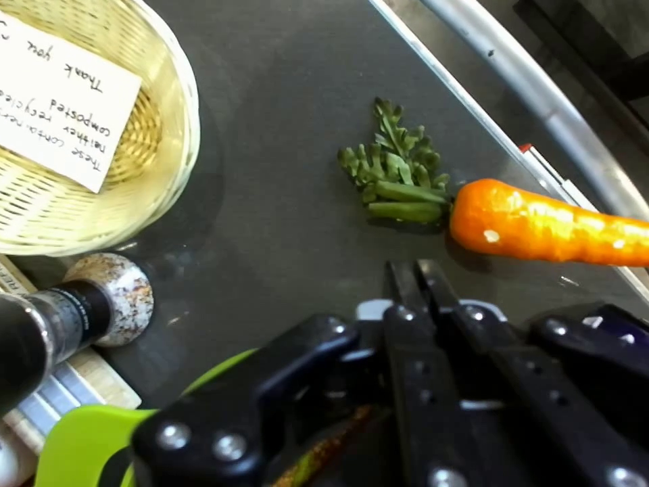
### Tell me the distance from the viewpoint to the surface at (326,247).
312 mm

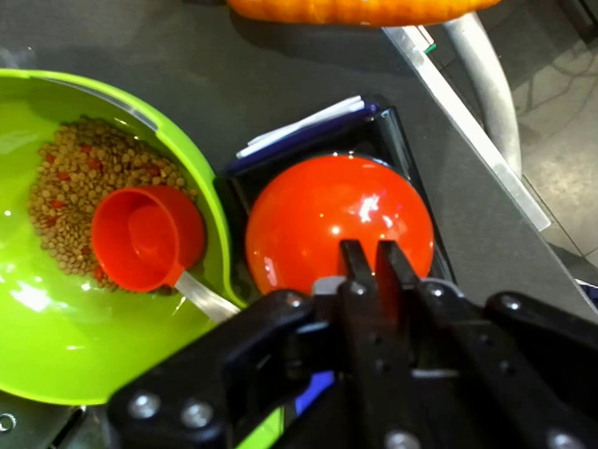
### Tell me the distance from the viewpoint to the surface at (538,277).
310 mm

